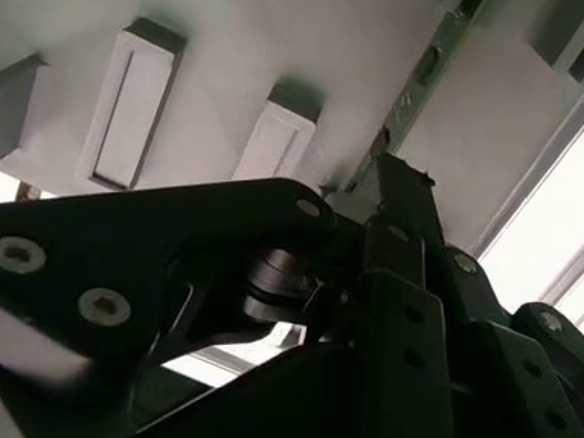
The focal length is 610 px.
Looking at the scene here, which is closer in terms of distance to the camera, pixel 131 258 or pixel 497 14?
pixel 131 258

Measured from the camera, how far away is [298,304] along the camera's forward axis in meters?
0.115

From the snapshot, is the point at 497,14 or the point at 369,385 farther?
the point at 497,14

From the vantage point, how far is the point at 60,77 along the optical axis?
0.678 ft

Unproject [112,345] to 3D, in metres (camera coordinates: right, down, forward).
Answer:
(-0.021, 0.015, 0.072)

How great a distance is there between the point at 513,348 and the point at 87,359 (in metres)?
0.065

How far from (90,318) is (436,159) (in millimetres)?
152

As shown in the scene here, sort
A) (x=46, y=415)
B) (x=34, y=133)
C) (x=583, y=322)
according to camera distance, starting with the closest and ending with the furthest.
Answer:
(x=46, y=415), (x=34, y=133), (x=583, y=322)

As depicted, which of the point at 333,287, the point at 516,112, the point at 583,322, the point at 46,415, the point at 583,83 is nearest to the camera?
the point at 46,415

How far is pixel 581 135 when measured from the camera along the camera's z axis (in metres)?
0.200

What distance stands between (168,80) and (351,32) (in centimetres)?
5.9

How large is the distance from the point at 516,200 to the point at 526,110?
1.50 inches

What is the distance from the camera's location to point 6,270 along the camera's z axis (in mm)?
75

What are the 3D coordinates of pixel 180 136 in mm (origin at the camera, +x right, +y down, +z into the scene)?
(-37, -28, 211)

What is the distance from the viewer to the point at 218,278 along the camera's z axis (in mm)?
106

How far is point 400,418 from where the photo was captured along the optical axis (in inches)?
2.84

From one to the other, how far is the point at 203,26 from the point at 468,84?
8.5 cm

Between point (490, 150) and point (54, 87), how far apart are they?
0.483 ft

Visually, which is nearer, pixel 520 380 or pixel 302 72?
pixel 520 380

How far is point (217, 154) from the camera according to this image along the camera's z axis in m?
0.212

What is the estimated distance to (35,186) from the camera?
230 mm

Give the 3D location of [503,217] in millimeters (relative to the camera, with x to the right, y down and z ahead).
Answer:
(79, -1, 220)

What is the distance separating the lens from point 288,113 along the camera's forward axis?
191 millimetres
